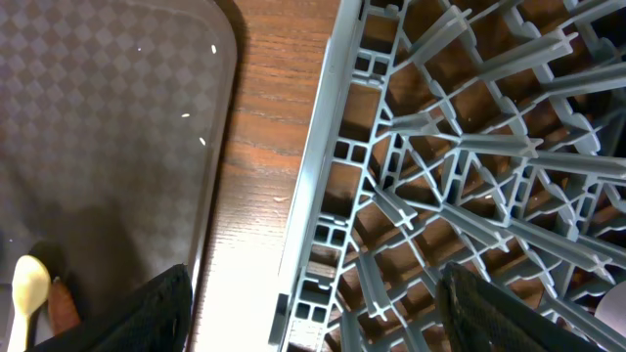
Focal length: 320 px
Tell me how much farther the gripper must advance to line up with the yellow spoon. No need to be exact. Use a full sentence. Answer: Measured along the approach axis, the fingertips are short of the yellow spoon by 138 millimetres.
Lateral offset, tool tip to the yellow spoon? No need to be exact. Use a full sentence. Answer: The left/right displacement of the yellow spoon relative to the tool tip is 243 millimetres to the left.
